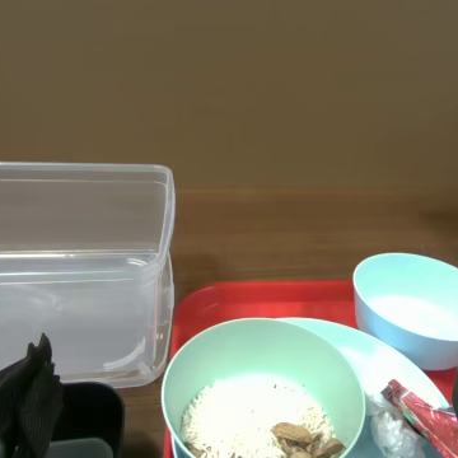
hand lateral shift for the bowl located at x=426, y=307 (centimetres; count right as positive) ... +16
fingers to the red tray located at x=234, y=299 forward along the tool axis (centimetres) ... 25
fingers to the bowl located at x=426, y=307 forward along the tool axis (centimetres) ... 25
L/R offset from the fingertips to the red tray (centimetres; use signs: + is right) ... -2
